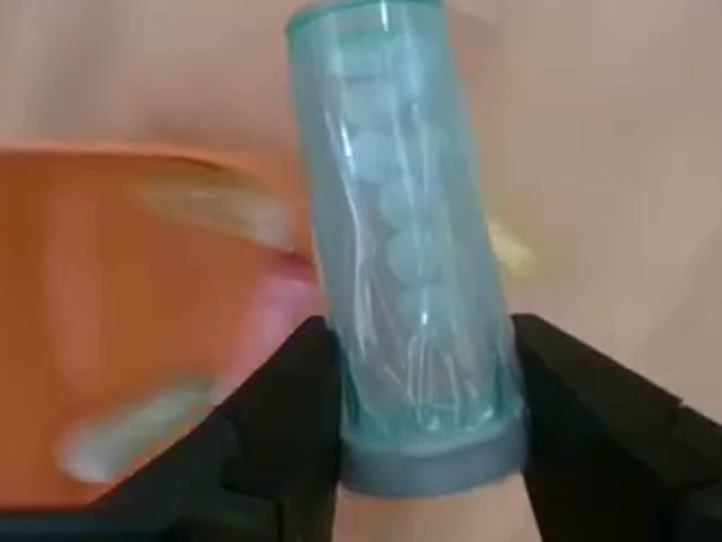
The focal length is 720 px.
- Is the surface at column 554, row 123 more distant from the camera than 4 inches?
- yep
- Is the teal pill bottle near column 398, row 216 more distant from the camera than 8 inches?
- nope
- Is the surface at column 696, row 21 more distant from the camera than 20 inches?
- nope
